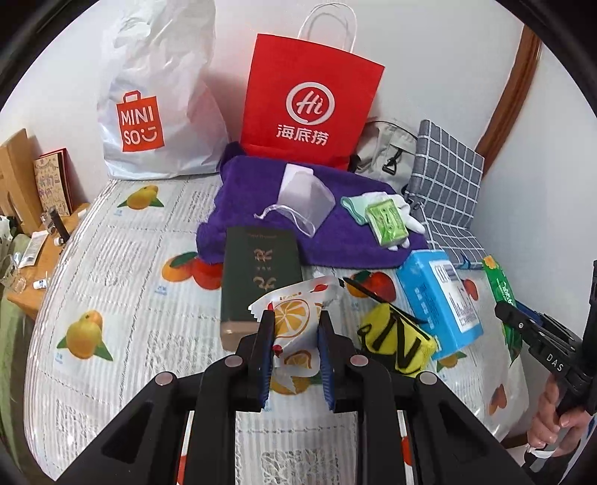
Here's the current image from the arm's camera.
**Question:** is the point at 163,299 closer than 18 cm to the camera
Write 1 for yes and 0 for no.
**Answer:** 0

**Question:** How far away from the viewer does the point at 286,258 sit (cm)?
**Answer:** 23.1

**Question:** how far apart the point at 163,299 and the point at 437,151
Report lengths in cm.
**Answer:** 54.1

